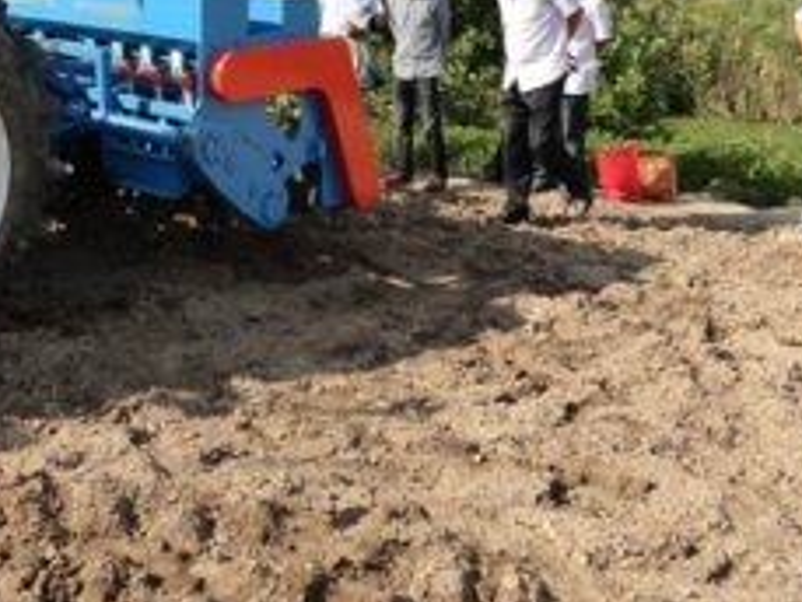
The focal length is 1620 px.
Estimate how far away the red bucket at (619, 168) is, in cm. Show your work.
Endpoints: (619, 142), (619, 202)
Actual size ≈ 32.4 cm
Size in pixels = 202 - 142 = 60 px
Distance = focal length * actual size / size in pixels = 1620 * 32.4 / 60 = 874.8 cm
